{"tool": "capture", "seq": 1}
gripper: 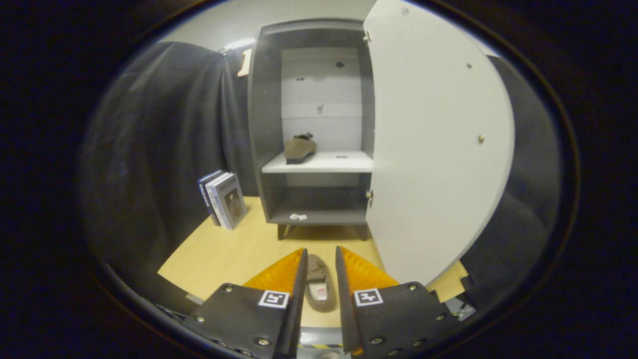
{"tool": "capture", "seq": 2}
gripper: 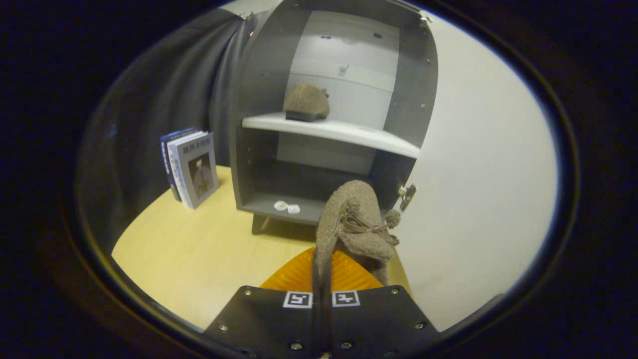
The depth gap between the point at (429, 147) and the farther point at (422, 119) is four centimetres.
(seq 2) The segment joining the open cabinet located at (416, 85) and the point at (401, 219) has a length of thirty-eight centimetres.
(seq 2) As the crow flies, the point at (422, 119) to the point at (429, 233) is twenty-six centimetres.
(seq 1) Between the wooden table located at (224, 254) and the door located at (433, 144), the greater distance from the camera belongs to the wooden table.
